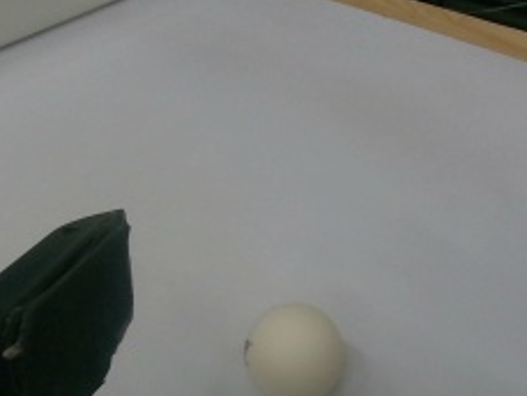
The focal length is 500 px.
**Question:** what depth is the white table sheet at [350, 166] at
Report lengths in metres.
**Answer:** 0.314 m.

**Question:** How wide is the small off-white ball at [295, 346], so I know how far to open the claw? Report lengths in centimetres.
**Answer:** 3.8 cm.

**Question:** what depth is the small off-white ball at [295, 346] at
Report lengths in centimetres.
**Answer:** 18.9 cm.

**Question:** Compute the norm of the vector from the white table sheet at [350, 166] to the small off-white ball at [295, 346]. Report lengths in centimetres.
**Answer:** 15.2 cm.

